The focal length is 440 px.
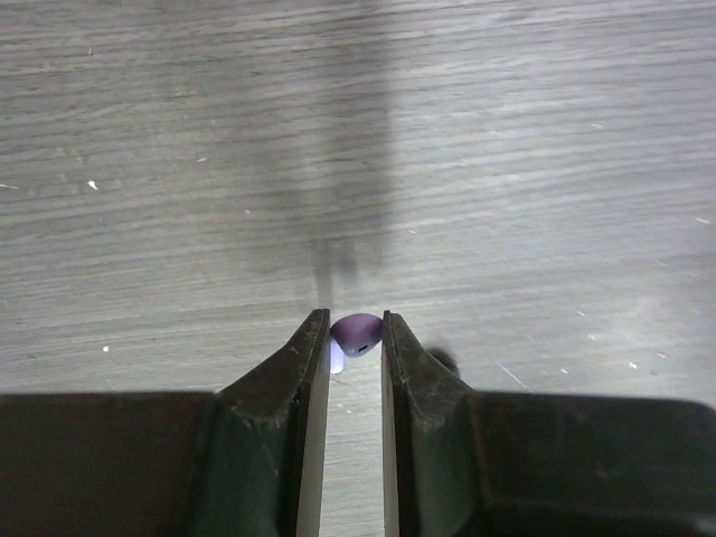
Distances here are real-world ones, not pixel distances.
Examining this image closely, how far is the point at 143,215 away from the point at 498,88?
0.397 feet

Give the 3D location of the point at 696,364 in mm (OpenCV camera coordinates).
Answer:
(165, 46, 212)

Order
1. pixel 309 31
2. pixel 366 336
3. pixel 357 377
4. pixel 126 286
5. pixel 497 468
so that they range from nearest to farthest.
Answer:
pixel 497 468 < pixel 309 31 < pixel 366 336 < pixel 126 286 < pixel 357 377

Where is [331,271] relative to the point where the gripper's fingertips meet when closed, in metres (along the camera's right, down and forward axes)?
(-0.008, -0.017, 0.015)

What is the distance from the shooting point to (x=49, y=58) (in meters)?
0.118

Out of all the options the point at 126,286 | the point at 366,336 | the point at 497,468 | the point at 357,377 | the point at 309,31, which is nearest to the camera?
the point at 497,468

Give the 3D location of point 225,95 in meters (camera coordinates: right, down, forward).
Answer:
(-0.039, -0.051, 0.128)

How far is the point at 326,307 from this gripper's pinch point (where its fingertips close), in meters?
0.027

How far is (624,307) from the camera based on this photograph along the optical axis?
187mm

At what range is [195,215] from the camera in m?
0.148

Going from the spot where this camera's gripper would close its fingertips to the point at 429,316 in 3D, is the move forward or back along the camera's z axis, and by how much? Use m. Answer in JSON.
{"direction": "forward", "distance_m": 0.032}

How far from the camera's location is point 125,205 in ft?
0.472

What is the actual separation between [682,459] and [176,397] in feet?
0.127

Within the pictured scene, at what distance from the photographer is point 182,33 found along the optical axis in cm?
11.8

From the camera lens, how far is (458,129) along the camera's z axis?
13.9 centimetres

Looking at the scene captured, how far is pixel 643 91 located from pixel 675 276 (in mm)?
85

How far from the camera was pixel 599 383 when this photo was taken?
214 mm

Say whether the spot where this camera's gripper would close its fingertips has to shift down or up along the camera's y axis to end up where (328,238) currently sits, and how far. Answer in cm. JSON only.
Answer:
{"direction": "up", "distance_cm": 2.8}

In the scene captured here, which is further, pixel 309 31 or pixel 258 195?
pixel 258 195

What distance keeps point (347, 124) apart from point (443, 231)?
0.052m

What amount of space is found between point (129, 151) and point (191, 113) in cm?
2.4

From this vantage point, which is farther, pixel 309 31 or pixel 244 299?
pixel 244 299

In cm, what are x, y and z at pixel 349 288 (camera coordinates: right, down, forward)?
(-0.3, 0.7, 17.0)

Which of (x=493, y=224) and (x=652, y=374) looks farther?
(x=652, y=374)

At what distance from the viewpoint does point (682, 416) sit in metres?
0.034

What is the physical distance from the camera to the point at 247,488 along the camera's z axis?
0.153 feet

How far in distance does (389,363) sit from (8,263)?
14.3cm
